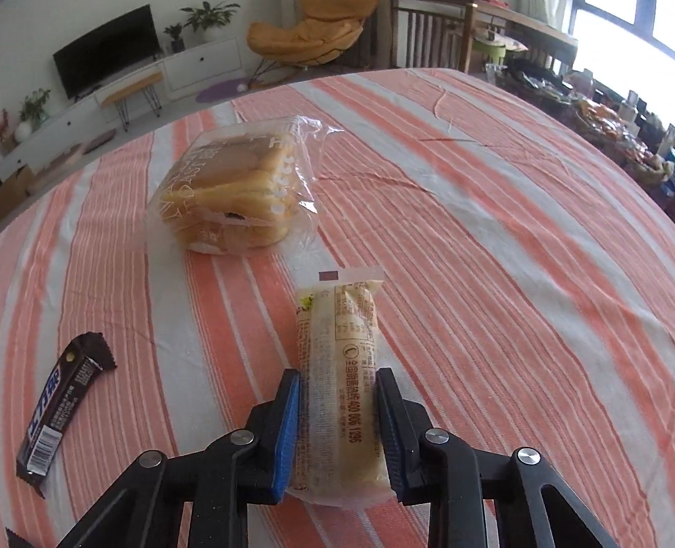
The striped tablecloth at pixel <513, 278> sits 158 mm from the camera.
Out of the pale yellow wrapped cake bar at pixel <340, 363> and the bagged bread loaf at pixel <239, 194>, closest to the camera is the pale yellow wrapped cake bar.
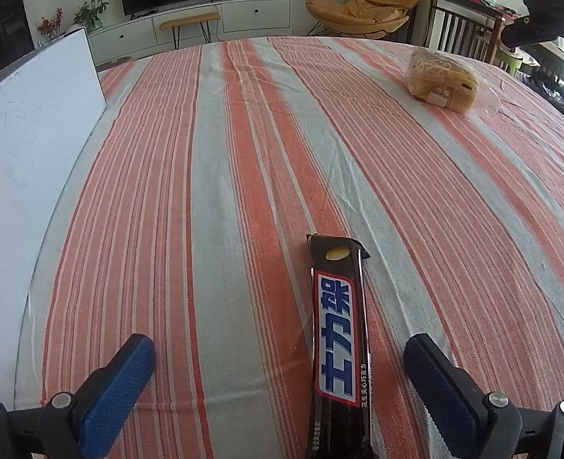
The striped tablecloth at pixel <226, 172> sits 179 mm from the camera.
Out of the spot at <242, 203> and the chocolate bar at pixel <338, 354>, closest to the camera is the chocolate bar at pixel <338, 354>.
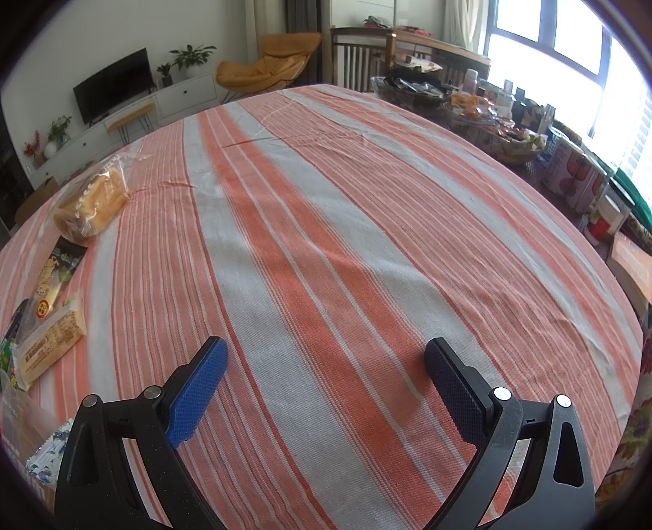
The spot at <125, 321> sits 122 mm from the camera.
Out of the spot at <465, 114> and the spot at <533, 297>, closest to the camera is the spot at <533, 297>.
